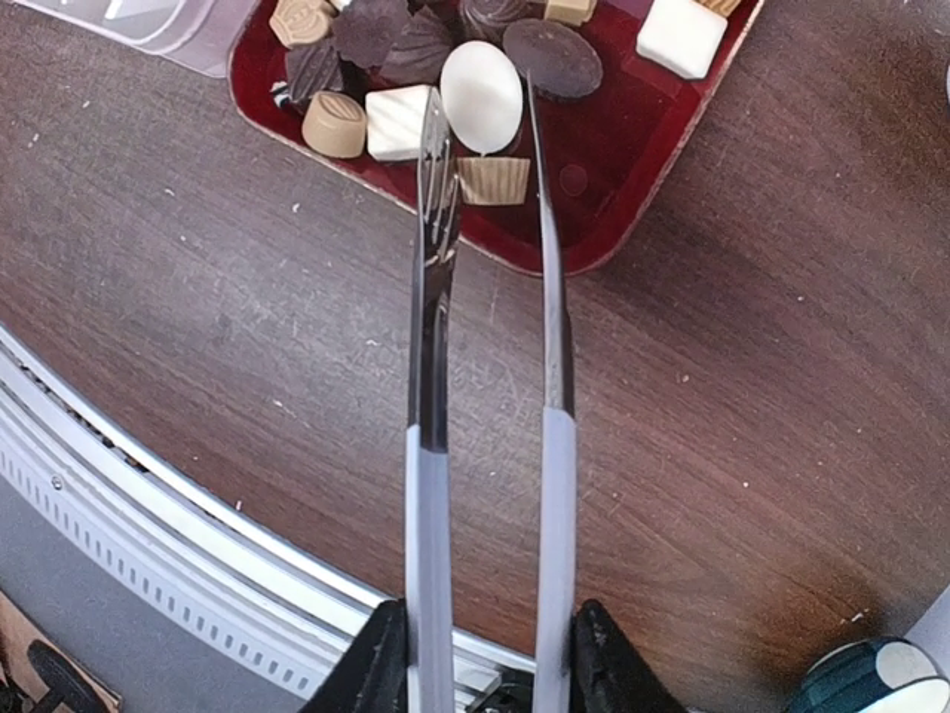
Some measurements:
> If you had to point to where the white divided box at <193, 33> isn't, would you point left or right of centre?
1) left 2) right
2
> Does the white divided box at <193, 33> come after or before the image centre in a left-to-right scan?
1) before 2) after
1
